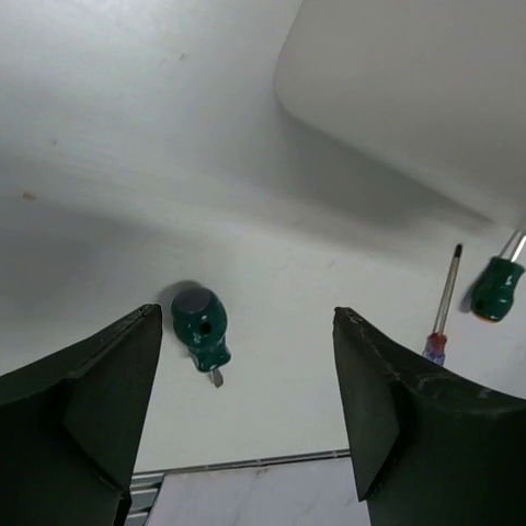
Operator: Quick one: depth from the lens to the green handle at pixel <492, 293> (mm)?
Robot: The distance between the lens and the green handle at pixel <492, 293> is 394 mm.
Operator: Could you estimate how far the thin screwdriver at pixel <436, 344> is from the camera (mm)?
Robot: The depth of the thin screwdriver at pixel <436, 344> is 418 mm.
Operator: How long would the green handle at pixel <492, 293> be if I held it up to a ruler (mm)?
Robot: Along its longest axis, the green handle at pixel <492, 293> measures 58 mm.
